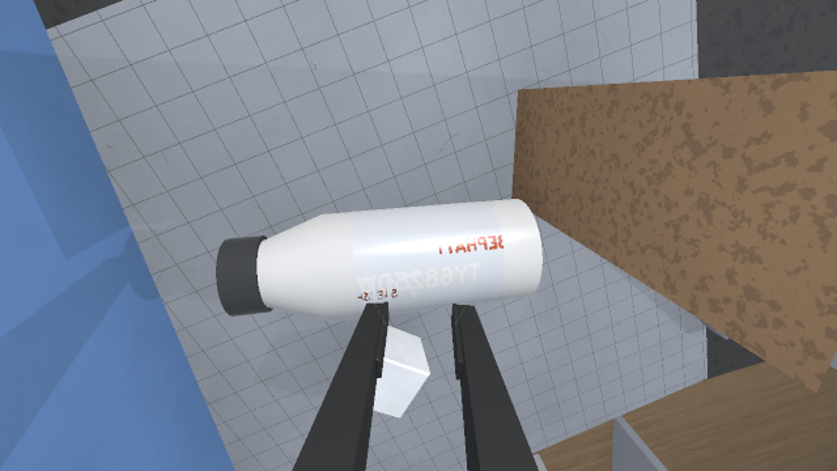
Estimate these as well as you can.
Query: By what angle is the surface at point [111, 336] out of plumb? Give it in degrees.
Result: approximately 0°
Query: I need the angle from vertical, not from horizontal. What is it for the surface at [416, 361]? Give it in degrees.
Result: approximately 1°
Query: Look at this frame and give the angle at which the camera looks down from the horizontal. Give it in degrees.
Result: approximately 67°
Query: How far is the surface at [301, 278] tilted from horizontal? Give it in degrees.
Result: approximately 26°
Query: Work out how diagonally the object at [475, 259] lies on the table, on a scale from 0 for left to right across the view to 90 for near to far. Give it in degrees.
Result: approximately 2°
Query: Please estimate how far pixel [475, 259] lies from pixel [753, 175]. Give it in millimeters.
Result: approximately 79 mm
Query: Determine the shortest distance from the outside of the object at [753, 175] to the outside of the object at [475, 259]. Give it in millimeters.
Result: approximately 5 mm
